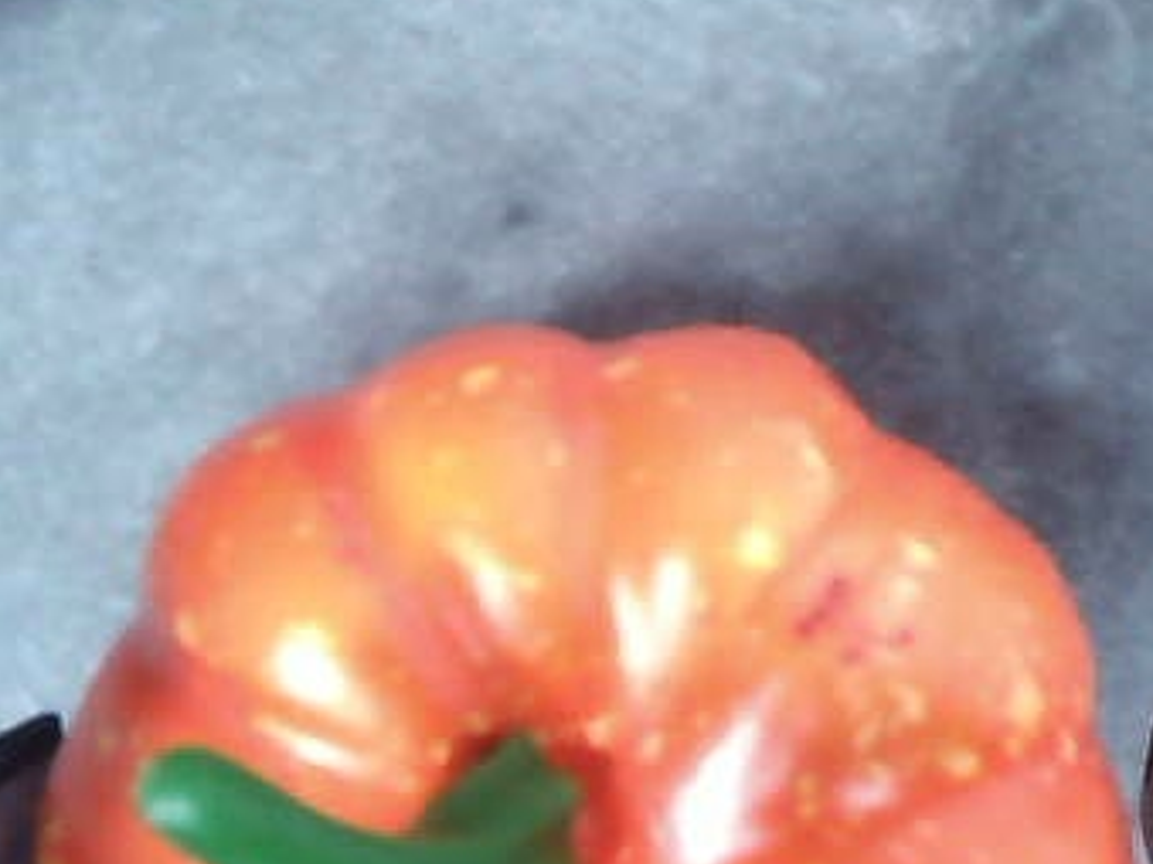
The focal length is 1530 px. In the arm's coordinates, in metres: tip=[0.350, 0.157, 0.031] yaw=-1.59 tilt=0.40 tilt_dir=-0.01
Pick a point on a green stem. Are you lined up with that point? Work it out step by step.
Green stem: at (365, 848)
Spot straight below the gripper: (614, 757)
Gap right in the picture ≈ -0.014 m
Gap up in the picture ≈ 0.002 m
Picture right, in the arm's axes = (cos(yaw), sin(yaw)) = (cos(-1.59), sin(-1.59)) = (-0.019, -1.000)
Picture up, in the arm's axes = (-sin(yaw), cos(yaw)) = (1.000, -0.019)
Move = gap right × picture right + gap up × picture up = -0.014 × (-0.019, -1.000) + 0.002 × (1.000, -0.019) = (0.002, 0.014) m
Goal = tip + move = (0.350, 0.157) + (0.002, 0.014) = (0.352, 0.171) m
Distance to move = √(0.002² + 0.014²) = 0.014 m
Lined up (within 0.02 m)? 0.014 < 0.02, so yes
